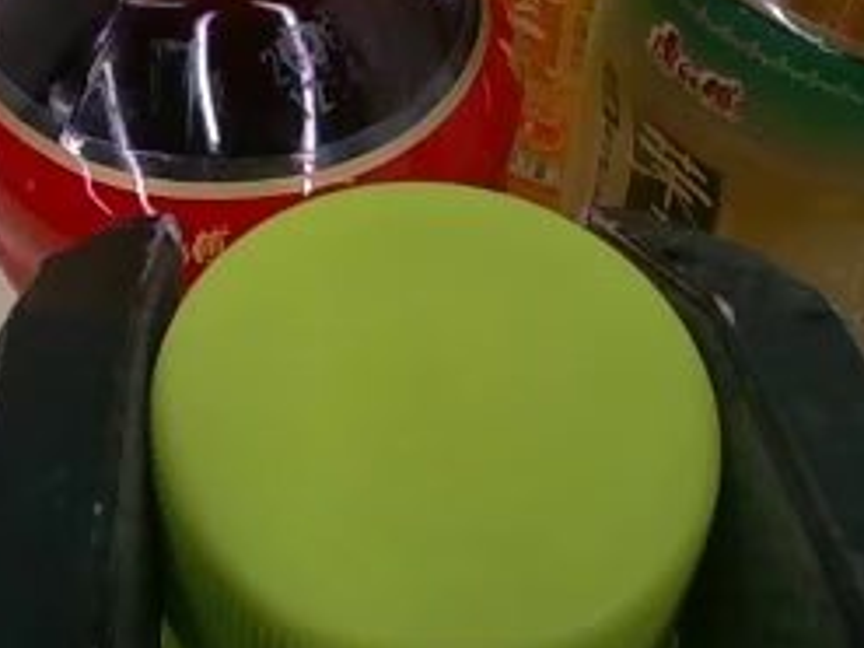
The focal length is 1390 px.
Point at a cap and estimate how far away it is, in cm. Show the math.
Position in the image: (435, 418)
Edge pixels: (159, 486), (715, 486)
Span in the image = 715 - 159 = 556 px
Physical span ~ 2.8 cm
Distance from the camera = focal length * physical span / span in the image = 1390 * 2.8 / 556 = 7.0 cm
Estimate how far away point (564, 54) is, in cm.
24.0
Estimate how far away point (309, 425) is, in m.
0.073
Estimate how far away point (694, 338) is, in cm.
8.0
